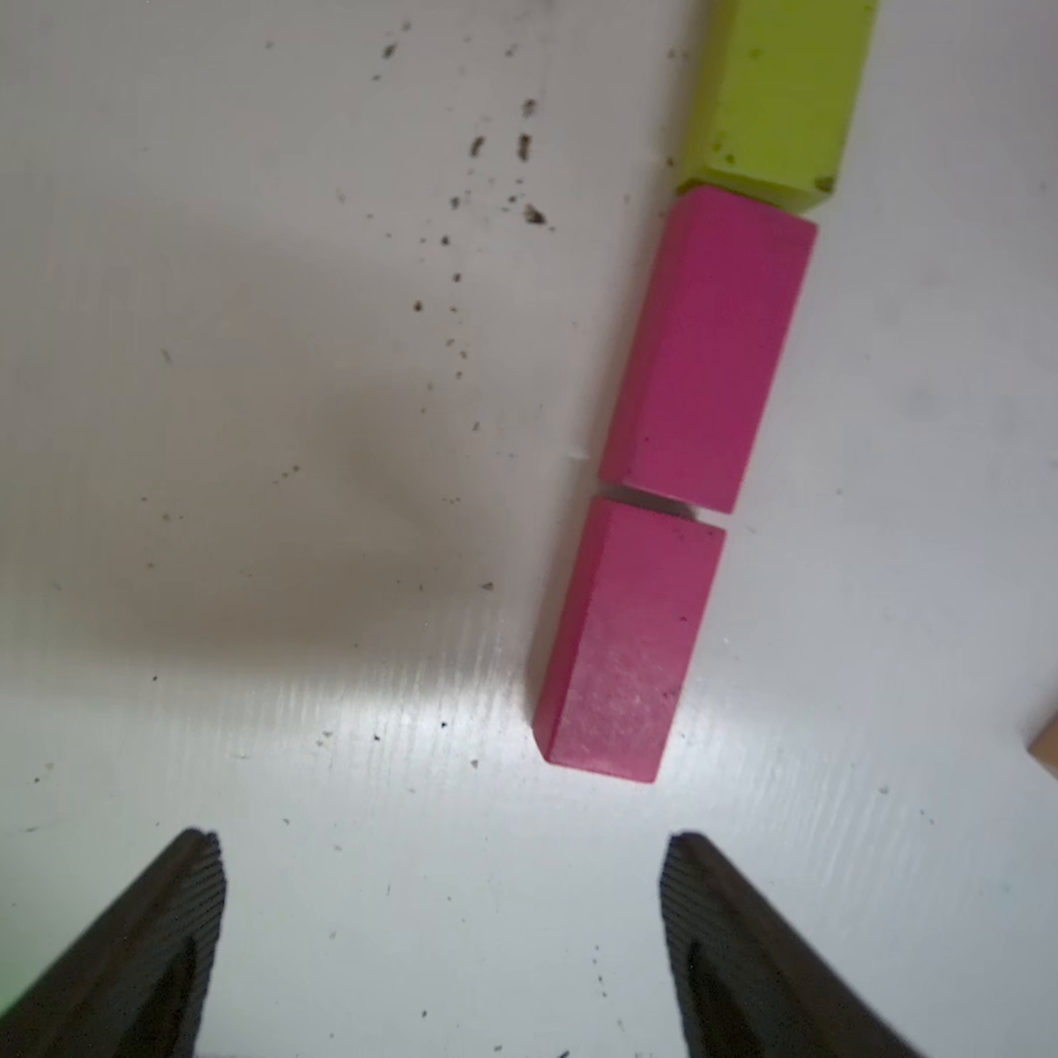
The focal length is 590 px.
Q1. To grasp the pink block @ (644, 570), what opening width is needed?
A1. 3.0 centimeters

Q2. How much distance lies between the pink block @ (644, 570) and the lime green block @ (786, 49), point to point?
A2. 10.2 centimeters

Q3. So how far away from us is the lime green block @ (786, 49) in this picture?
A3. 11.7 centimeters

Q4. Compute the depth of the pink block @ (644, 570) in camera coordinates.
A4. 13.4 centimeters

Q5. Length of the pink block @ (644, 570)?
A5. 5.9 centimeters

